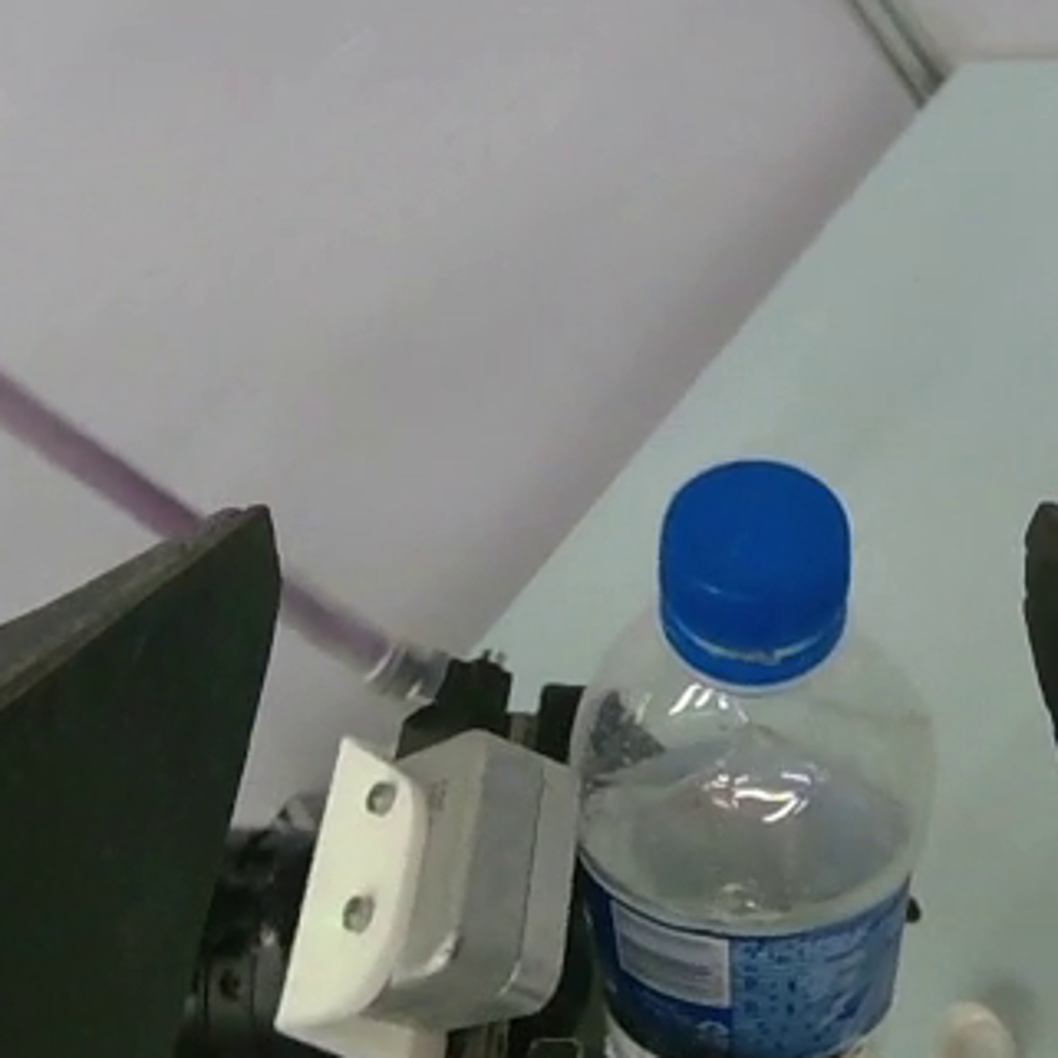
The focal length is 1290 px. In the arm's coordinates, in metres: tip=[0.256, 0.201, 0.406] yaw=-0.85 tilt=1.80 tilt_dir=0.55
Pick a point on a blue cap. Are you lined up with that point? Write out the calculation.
Blue cap: at (756, 532)
Going straight down, the gripper lands: below the picture
Gap right in the picture: about -0.007 m
Gap up in the picture: about 0.041 m
Picture right, in the arm's axes = (cos(yaw), sin(yaw)) = (cos(-0.85), sin(-0.85)) = (0.660, -0.751)
Picture up, in the arm's axes = (-sin(yaw), cos(yaw)) = (0.751, 0.660)
Move = gap right * picture right + gap up * picture up = -0.007 * (0.660, -0.751) + 0.041 * (0.751, 0.660) = (0.026, 0.032) m
Target = tip + move = (0.256, 0.201) + (0.026, 0.032) = (0.282, 0.233) m
Length of the move = sqrt(0.026^2 + 0.032^2) = 0.041 m
Lined up (within 0.02 m)? 0.041 >= 0.02, so no
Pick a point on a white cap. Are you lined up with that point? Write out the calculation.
White cap: at (977, 1043)
Going straight down, the gripper lands: below the picture
Gap right in the picture: about -0.131 m
Gap up in the picture: about 0.147 m
Picture right, in the arm's axes = (cos(yaw), sin(yaw)) = (cos(-0.85), sin(-0.85)) = (0.660, -0.751)
Picture up, in the arm's axes = (-sin(yaw), cos(yaw)) = (0.751, 0.660)
Move = gap right * picture right + gap up * picture up = -0.131 * (0.660, -0.751) + 0.147 * (0.751, 0.660) = (0.024, 0.195) m
Target = tip + move = (0.256, 0.201) + (0.024, 0.195) = (0.280, 0.396) m
Length of the move = sqrt(0.024^2 + 0.195^2) = 0.196 m
Lined up (within 0.02 m)? 0.196 >= 0.02, so no
